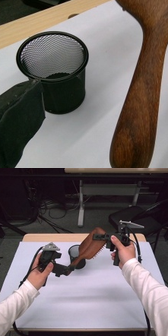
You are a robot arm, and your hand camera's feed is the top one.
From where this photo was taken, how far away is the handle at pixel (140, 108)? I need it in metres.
0.101

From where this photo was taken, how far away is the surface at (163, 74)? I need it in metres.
0.329

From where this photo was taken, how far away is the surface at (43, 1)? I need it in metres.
0.881

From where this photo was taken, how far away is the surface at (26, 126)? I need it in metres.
0.078

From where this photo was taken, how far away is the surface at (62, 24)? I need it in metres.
0.413

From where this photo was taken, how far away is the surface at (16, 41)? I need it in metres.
0.411

